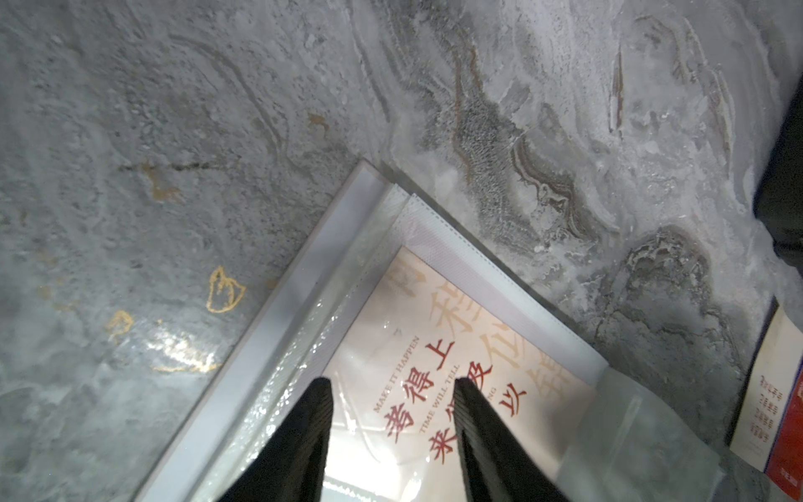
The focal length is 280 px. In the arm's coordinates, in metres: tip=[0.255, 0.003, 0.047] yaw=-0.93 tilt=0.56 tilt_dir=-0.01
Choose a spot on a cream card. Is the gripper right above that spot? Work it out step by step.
Cream card: at (422, 339)
Going straight down, the gripper lands at: (372, 359)
Error right in the picture: about 0.023 m
Error up in the picture: about 0.005 m
Picture right, in the arm's axes = (cos(yaw), sin(yaw)) = (cos(-0.93), sin(-0.93)) = (0.598, -0.802)
Picture up, in the arm's axes = (-sin(yaw), cos(yaw)) = (0.802, 0.598)
Move = error right * picture right + error up * picture up = 0.023 * (0.598, -0.802) + 0.005 * (0.802, 0.598) = (0.018, -0.015) m
Goal = tip + move = (0.255, 0.003) + (0.018, -0.015) = (0.273, -0.012) m
Distance to move = sqrt(0.018^2 + (-0.015)^2) = 0.023 m
Lined up (within 0.02 m)? 0.023 >= 0.02, so no
